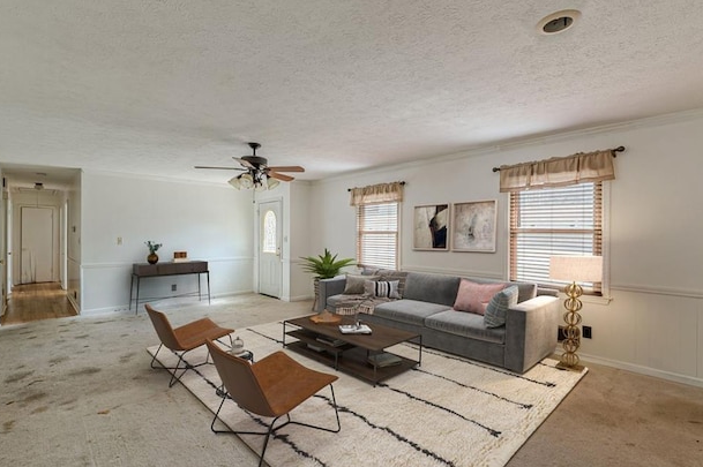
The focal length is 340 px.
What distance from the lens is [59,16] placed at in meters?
1.65

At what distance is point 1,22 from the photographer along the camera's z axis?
169 cm

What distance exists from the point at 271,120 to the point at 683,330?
423 centimetres

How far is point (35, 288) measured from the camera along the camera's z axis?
8.14 meters

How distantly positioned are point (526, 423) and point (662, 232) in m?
2.30

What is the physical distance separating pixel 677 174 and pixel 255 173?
4.14 m

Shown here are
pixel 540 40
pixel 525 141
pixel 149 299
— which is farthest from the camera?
pixel 149 299

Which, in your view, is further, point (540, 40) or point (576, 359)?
point (576, 359)

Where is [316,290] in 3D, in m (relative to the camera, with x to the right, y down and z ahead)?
(-0.56, 0.91, 5.48)

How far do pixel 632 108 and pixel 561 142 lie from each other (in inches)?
31.2

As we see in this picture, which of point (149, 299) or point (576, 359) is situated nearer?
point (576, 359)

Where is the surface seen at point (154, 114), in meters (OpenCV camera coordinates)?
(-1.77, -1.07, 3.05)

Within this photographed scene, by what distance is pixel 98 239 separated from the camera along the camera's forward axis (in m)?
5.72

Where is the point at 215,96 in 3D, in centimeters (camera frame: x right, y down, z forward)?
(-106, -107, 265)

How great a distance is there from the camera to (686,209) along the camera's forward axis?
3.05 meters

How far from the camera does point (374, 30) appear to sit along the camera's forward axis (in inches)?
70.6

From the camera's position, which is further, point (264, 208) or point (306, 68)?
point (264, 208)

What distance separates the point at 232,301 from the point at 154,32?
5564 mm

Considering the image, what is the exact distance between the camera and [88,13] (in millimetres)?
1623

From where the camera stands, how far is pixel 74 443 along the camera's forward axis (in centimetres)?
216

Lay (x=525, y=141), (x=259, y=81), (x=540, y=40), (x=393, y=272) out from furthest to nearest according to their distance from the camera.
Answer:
(x=393, y=272), (x=525, y=141), (x=259, y=81), (x=540, y=40)

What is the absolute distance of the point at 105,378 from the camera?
3103 mm

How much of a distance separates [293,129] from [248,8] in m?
1.92
